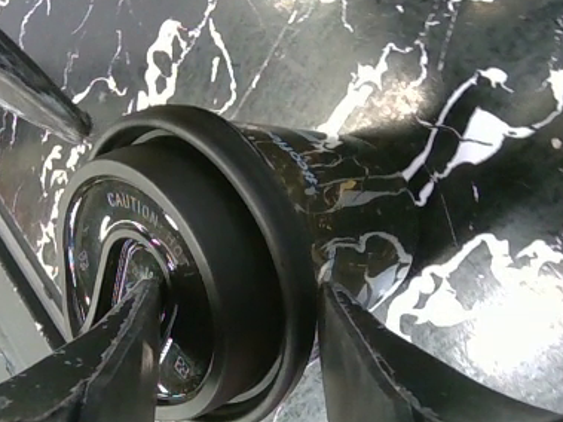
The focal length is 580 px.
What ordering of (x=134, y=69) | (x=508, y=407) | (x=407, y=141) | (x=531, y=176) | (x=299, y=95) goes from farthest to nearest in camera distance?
1. (x=134, y=69)
2. (x=299, y=95)
3. (x=407, y=141)
4. (x=531, y=176)
5. (x=508, y=407)

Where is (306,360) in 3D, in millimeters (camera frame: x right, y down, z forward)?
(6, 35, 137)

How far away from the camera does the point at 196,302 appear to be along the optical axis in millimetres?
135

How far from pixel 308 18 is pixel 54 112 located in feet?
0.427

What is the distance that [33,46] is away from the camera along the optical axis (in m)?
0.353

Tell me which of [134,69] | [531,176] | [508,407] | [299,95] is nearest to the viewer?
[508,407]

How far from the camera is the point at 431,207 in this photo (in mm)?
211

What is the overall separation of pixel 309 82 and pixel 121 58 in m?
0.122

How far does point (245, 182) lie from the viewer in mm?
129

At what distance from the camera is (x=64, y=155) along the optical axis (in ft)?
1.149

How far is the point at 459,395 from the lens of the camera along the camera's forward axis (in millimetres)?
77

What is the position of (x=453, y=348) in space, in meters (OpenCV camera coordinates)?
(0.062, 0.050, 0.213)

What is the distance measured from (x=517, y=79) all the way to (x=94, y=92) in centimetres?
22.6

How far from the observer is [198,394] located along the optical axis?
0.137m

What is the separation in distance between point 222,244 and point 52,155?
26.8cm

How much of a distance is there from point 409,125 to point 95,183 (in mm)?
116

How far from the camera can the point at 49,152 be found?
1.183 feet

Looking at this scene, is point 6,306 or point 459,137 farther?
point 6,306

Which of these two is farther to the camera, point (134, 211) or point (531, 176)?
point (531, 176)

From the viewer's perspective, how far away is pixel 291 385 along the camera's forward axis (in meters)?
0.139

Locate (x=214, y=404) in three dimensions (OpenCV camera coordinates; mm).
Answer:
(-16, 46, 138)

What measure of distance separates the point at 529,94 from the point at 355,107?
0.204ft

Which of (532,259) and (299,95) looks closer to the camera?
(532,259)
